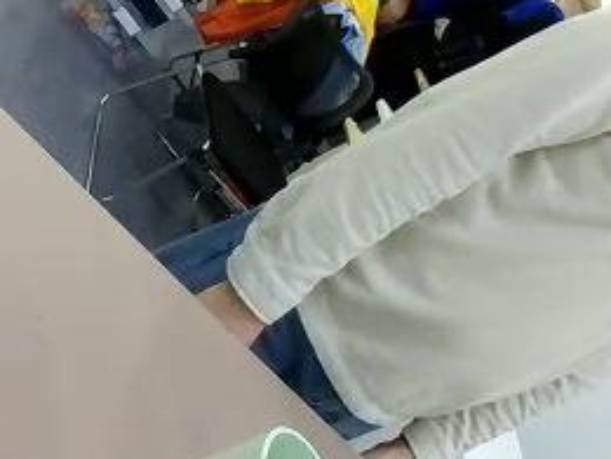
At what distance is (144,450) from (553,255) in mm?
469

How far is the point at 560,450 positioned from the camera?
3.669m

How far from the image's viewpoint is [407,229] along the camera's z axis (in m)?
0.871

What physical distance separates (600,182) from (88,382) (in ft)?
1.714

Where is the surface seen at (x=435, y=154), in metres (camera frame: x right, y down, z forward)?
(0.122, -0.072, 0.789)

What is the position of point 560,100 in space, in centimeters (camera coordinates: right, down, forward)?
(23.3, -12.2, 75.2)

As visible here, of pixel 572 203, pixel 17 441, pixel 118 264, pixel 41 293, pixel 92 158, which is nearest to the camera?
pixel 17 441

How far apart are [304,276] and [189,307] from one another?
0.157 metres

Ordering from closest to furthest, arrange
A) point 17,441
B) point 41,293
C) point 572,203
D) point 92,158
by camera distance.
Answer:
1. point 17,441
2. point 41,293
3. point 572,203
4. point 92,158

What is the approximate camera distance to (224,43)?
271.4cm

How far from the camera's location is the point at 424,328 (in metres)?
0.899

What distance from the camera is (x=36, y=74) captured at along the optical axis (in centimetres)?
238.3

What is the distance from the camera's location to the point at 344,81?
8.523 ft

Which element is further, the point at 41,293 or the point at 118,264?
the point at 118,264

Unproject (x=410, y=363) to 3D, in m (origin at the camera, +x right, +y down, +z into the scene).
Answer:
(0.117, 0.147, 0.927)

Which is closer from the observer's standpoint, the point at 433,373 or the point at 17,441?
the point at 17,441

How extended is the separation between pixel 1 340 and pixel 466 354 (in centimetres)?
55.9

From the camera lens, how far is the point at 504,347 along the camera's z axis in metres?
0.895

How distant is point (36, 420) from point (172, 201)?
2371 mm

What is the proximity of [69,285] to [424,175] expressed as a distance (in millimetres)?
367

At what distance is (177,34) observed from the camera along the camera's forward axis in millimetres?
3433

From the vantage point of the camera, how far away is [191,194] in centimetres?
297.3

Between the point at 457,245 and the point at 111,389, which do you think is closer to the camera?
the point at 111,389
